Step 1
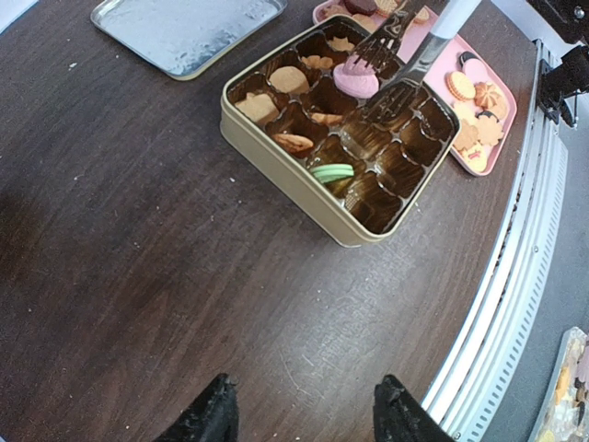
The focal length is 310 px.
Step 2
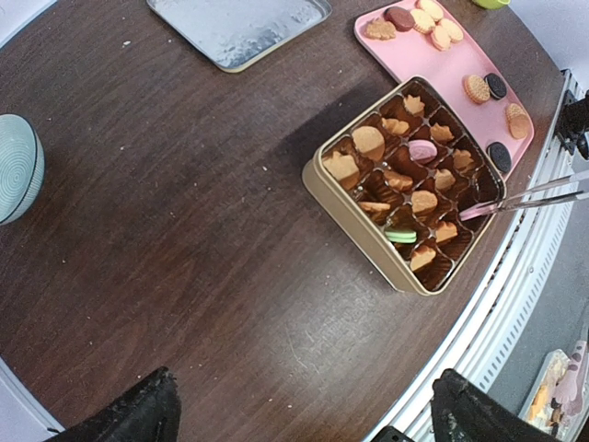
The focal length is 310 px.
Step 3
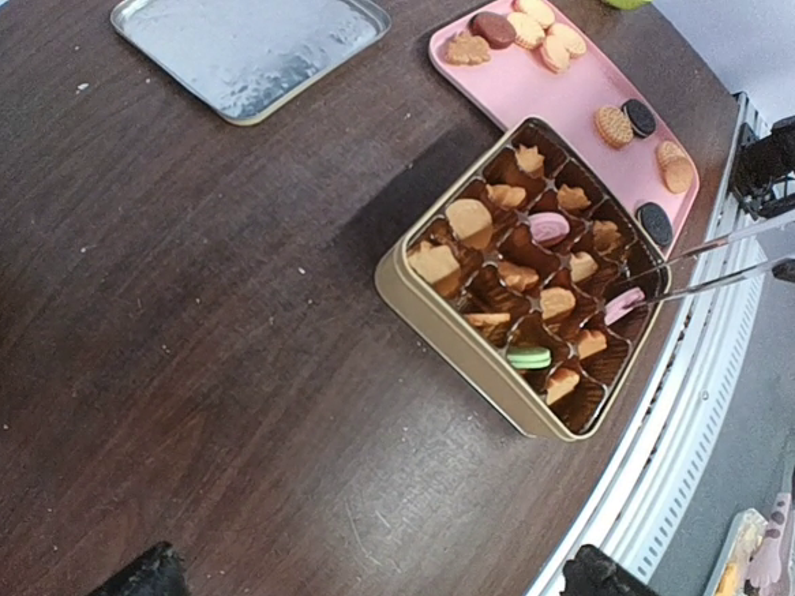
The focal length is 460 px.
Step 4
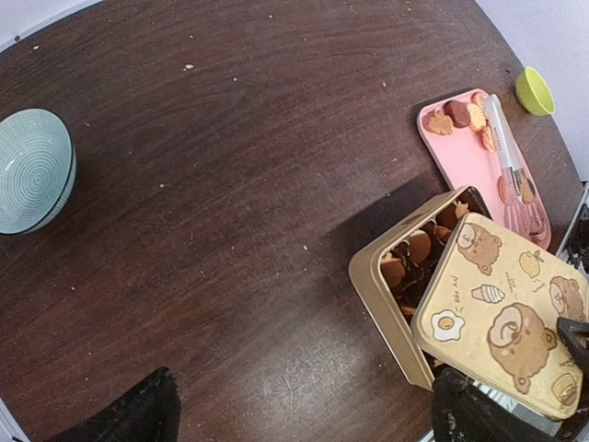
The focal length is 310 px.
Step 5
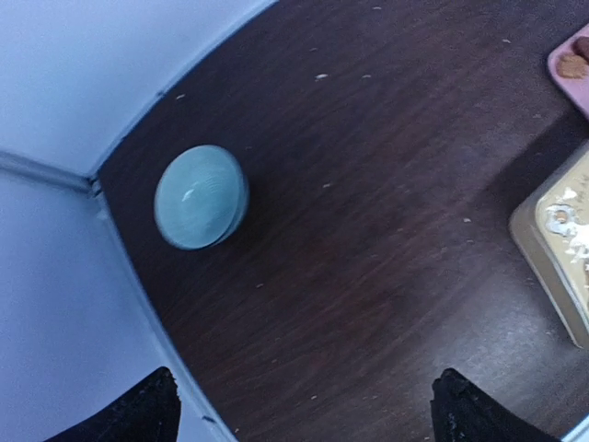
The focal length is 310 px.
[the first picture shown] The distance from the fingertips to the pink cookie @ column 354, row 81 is 251 millimetres.
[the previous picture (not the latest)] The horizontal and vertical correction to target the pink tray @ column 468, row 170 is 237 millimetres right and 0 millimetres up.
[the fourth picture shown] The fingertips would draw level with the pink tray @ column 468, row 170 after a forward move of 341 millimetres.
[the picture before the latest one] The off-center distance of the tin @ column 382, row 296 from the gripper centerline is 70 millimetres right.
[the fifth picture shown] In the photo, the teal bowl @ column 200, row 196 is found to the left of the gripper.
